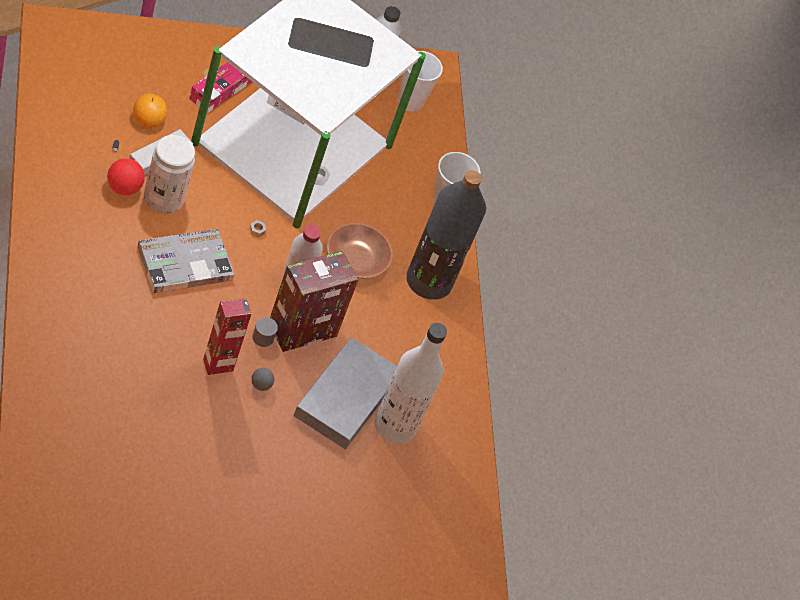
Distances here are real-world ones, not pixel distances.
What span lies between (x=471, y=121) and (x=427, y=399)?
6.287 feet

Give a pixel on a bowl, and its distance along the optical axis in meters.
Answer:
[362, 248], 3.981 meters

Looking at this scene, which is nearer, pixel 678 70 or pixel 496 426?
pixel 496 426

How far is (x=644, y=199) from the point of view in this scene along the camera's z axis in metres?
5.460

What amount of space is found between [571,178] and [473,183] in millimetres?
1747

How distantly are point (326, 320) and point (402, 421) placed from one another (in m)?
0.231

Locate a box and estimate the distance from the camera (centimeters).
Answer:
[227,336], 366.6 centimeters

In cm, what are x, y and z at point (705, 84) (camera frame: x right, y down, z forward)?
(80.0, -56.4, 573.2)

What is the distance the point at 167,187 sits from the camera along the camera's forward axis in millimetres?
3859

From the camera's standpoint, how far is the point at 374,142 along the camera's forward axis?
4.118 m

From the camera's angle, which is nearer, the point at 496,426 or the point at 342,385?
the point at 342,385

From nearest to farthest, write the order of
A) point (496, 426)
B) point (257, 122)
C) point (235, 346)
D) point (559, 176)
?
point (235, 346), point (257, 122), point (496, 426), point (559, 176)

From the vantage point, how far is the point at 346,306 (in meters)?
3.782

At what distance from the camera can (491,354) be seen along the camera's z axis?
5.084 metres

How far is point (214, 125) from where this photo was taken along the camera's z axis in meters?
4.052

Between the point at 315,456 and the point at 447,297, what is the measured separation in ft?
1.429

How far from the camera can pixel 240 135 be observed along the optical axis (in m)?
4.053

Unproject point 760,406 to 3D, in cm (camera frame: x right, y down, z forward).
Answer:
(85.3, 25.2, 518.0)

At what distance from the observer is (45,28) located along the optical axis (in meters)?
4.103
